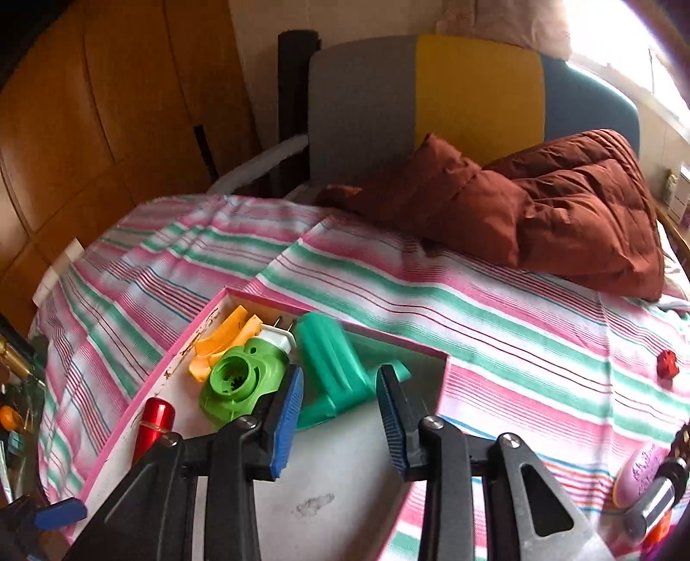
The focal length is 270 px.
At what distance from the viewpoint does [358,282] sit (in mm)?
243

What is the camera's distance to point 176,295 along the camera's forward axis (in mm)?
272

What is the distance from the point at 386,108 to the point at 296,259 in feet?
2.176

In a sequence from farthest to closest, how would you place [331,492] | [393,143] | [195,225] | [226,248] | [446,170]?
[393,143] → [195,225] → [226,248] → [446,170] → [331,492]

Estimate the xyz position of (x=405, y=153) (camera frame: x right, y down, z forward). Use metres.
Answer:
(0.200, -0.443, 0.690)

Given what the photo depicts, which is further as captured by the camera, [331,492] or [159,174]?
[159,174]

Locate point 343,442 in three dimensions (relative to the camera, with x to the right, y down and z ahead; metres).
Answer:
(0.002, 0.086, 0.146)

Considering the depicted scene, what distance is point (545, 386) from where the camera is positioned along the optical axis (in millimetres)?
148

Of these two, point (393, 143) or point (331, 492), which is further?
point (393, 143)

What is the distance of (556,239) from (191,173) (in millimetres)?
1210

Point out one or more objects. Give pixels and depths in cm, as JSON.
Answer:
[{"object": "orange clip", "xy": [224, 341], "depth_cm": 18.2}, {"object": "pink-rimmed tray", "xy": [133, 409], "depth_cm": 14.3}, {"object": "red cylinder", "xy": [153, 425], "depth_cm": 13.6}]

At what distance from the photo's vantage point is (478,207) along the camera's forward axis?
0.211 metres

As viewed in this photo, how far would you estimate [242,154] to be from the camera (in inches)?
44.00

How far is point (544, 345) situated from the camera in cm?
17.1

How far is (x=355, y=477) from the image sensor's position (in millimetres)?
130

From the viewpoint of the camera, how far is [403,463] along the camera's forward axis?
0.066 m

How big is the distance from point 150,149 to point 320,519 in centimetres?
114.6

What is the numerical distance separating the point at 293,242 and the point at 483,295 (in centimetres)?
21.3
